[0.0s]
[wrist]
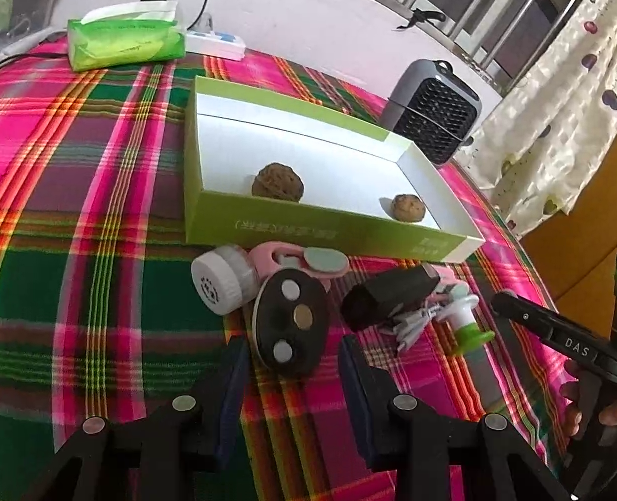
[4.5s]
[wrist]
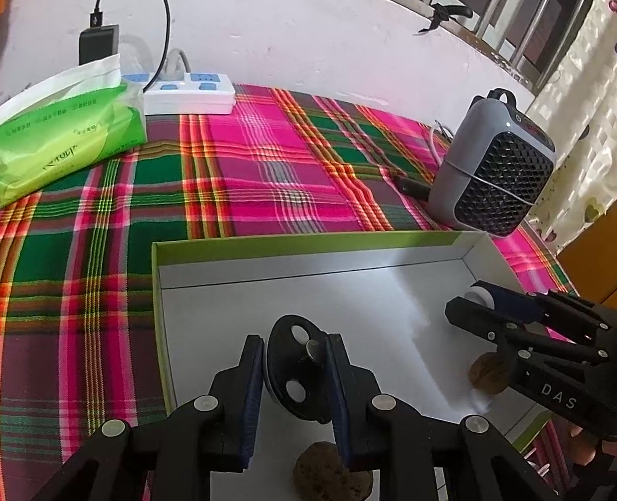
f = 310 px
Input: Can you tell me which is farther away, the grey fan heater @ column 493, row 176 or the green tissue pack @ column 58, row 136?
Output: the grey fan heater
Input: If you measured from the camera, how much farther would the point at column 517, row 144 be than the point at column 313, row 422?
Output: 3.2 inches
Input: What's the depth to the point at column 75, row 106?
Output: 6.5 inches
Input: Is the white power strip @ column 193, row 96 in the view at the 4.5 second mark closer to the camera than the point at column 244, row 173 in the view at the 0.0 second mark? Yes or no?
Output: no
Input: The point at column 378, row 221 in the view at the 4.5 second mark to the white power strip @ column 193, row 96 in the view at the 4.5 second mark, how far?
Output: 8.6 inches
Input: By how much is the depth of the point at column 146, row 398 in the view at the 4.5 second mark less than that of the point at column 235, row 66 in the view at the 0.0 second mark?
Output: 10.1 inches
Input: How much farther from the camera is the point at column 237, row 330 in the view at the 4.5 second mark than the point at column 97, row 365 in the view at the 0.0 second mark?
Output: 2.0 inches
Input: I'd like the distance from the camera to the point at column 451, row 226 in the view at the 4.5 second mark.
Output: 10.7 inches
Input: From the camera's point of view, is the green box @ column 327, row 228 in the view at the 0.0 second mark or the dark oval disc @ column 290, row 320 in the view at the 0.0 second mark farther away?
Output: the green box
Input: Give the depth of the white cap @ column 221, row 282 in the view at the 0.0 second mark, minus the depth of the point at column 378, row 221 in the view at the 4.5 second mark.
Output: -5.2 inches
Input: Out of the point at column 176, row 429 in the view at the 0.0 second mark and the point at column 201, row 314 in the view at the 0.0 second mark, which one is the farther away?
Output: the point at column 201, row 314 in the view at the 0.0 second mark
